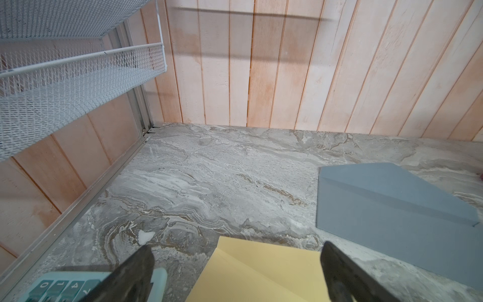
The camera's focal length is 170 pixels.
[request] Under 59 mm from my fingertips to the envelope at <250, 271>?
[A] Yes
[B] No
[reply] [B]
